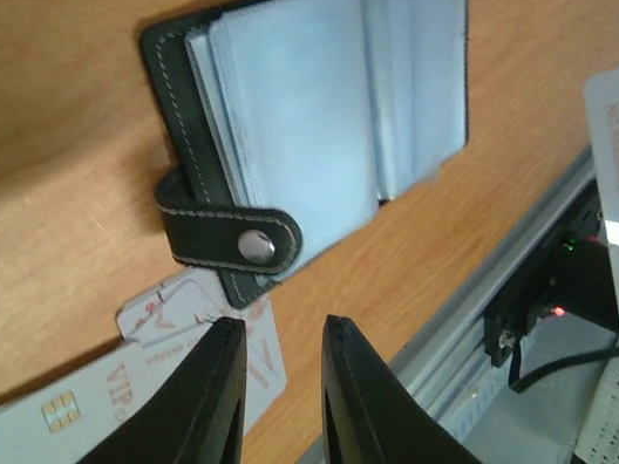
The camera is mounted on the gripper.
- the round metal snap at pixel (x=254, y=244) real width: 1.0 cm
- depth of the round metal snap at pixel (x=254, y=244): 12.4 cm
